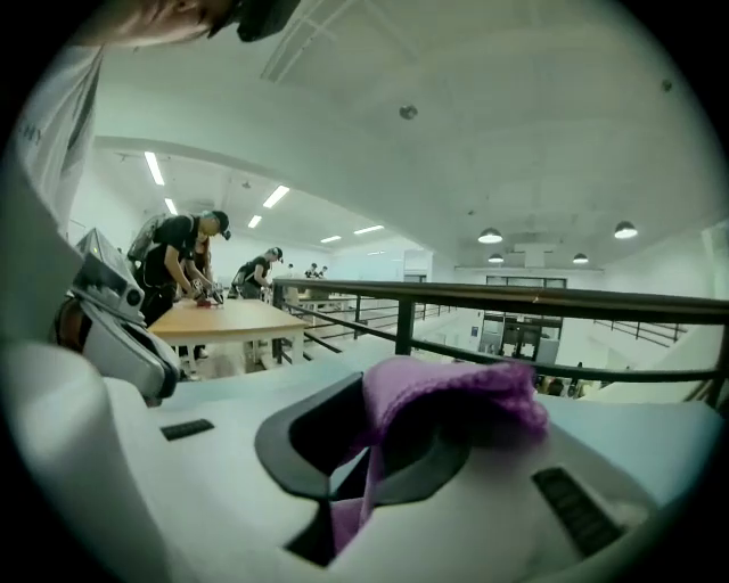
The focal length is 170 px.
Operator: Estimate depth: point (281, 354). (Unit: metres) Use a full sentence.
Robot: The picture puts point (281, 354) at a depth of 1.61 m.
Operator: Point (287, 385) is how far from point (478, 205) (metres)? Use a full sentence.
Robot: In the real scene, point (478, 205) and point (287, 385) are separated by 4.58 m, point to point.
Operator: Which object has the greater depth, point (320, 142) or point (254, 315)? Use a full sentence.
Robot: Between point (320, 142) and point (254, 315), the one lying at greater depth is point (320, 142).
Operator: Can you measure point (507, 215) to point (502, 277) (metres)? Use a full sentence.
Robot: From point (507, 215) to point (502, 277) it is 2.78 m.
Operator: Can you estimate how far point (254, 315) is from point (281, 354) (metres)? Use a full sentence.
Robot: Taking depth into account, point (281, 354) and point (254, 315) are 0.80 m apart.
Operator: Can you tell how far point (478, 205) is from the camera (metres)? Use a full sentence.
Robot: In this image, the depth of point (478, 205) is roughly 3.29 m.
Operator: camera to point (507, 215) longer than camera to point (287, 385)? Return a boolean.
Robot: true
